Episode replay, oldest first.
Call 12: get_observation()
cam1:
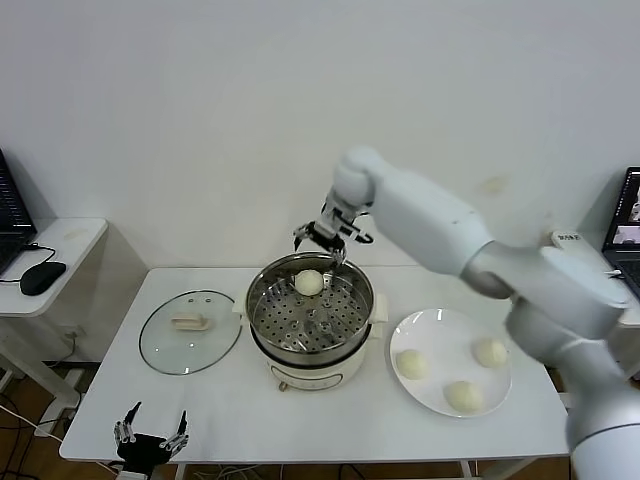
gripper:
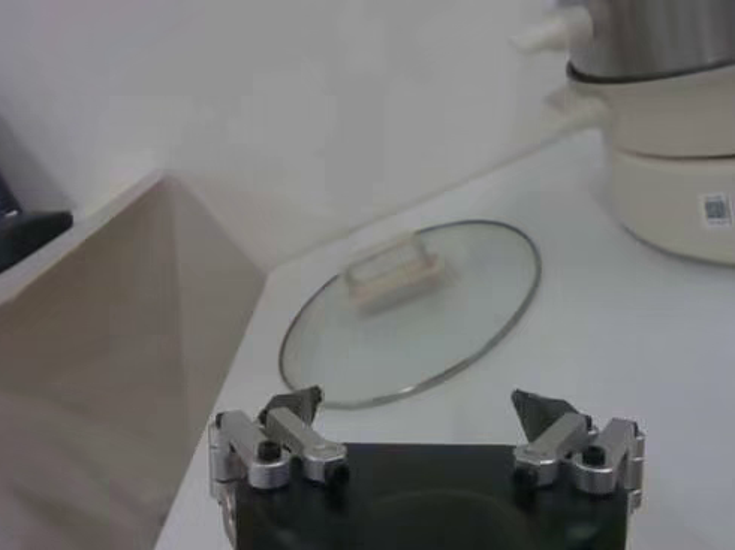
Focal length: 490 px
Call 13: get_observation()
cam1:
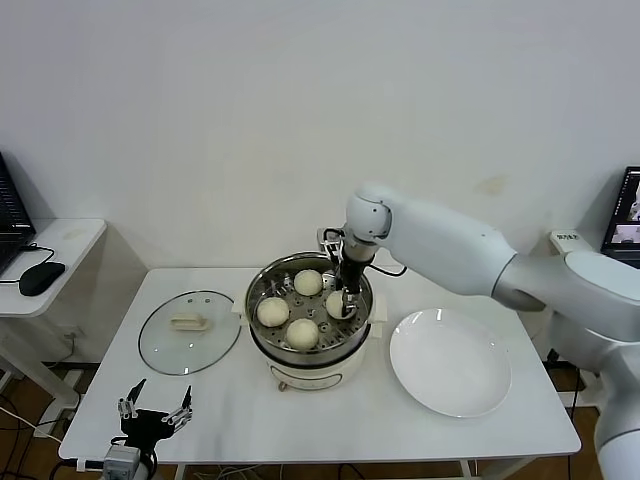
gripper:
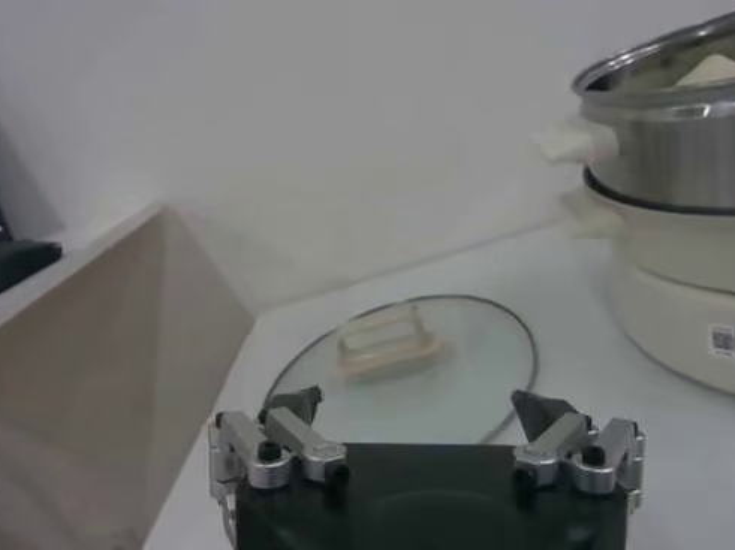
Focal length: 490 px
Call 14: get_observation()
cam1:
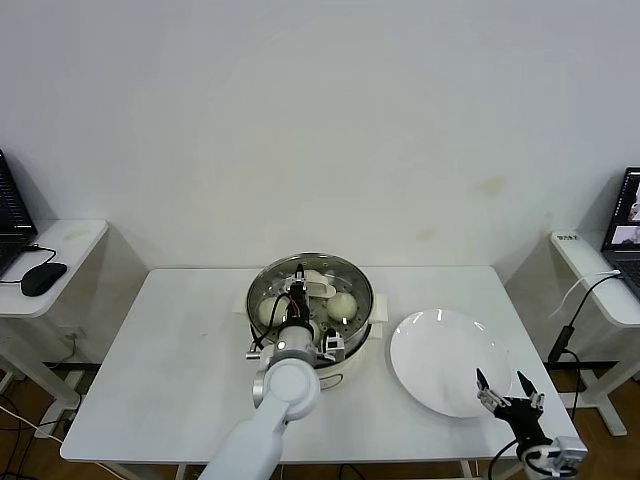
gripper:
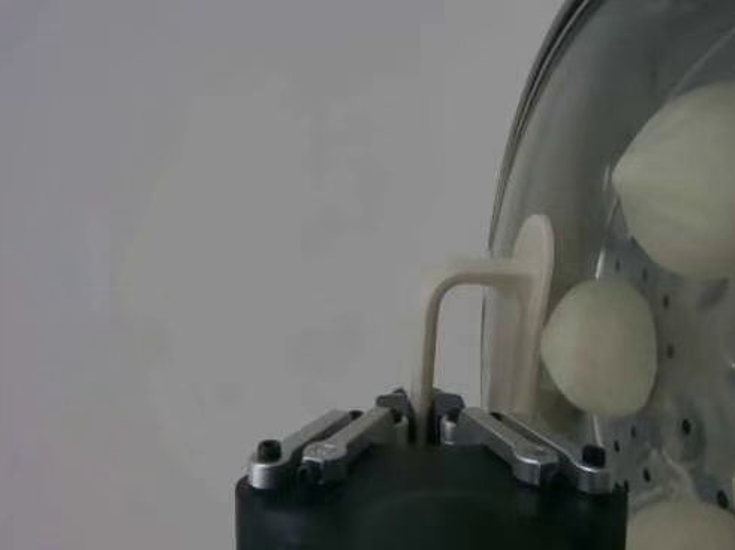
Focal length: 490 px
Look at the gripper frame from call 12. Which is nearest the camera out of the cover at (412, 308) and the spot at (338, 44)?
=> The cover at (412, 308).
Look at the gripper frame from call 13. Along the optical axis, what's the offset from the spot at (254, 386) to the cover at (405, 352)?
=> -10.8 centimeters.
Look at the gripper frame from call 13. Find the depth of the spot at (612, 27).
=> 55.6 centimeters.
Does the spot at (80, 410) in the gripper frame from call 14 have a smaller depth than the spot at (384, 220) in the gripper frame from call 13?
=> Yes.
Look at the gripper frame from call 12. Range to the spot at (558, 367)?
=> 33.4 centimeters.
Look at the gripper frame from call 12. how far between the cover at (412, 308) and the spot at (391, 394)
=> 11.0 centimeters.
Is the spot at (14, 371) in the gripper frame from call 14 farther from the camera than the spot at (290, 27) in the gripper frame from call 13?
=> No.
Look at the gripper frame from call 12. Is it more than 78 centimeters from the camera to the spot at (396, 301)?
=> No.
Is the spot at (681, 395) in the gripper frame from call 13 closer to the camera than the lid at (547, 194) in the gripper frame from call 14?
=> No.
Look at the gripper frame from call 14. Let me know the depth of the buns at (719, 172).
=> 15.0 centimeters.
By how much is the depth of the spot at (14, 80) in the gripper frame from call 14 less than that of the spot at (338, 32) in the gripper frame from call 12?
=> 16.5 centimeters.
